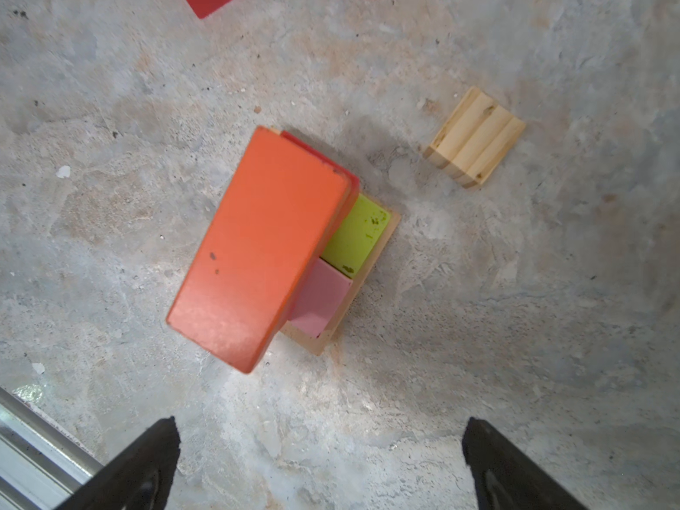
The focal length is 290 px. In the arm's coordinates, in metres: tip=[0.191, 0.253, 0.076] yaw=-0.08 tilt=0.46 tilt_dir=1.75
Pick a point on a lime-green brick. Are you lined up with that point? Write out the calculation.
Lime-green brick: at (352, 242)
Spot straight below the gripper: (330, 367)
Error right in the image ≈ 0.011 m
Error up in the image ≈ 0.060 m
Image right, in the arm's axes = (cos(yaw), sin(yaw)) = (cos(-0.08), sin(-0.08)) = (0.997, -0.080)
Image up, in the arm's axes = (-sin(yaw), cos(yaw)) = (0.080, 0.997)
Move = error right * image right + error up * image up = 0.011 * (0.997, -0.080) + 0.060 * (0.080, 0.997) = (0.016, 0.059) m
New position = tip + move = (0.191, 0.253) + (0.016, 0.059) = (0.207, 0.312) m
Length of the move = sqrt(0.016^2 + 0.059^2) = 0.061 m
Lined up (within 0.02 m)? 0.061 >= 0.02, so no
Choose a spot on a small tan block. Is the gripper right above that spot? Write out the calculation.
Small tan block: at (479, 133)
Spot straight below the gripper: (330, 367)
Error right in the image ≈ 0.068 m
Error up in the image ≈ 0.106 m
Image right, in the arm's axes = (cos(yaw), sin(yaw)) = (cos(-0.08), sin(-0.08)) = (0.997, -0.080)
Image up, in the arm's axes = (-sin(yaw), cos(yaw)) = (0.080, 0.997)
Move = error right * image right + error up * image up = 0.068 * (0.997, -0.080) + 0.106 * (0.080, 0.997) = (0.076, 0.100) m
New position = tip + move = (0.191, 0.253) + (0.076, 0.100) = (0.267, 0.353) m
Length of the move = sqrt(0.076^2 + 0.100^2) = 0.126 m
Lined up (within 0.02 m)? 0.126 >= 0.02, so no
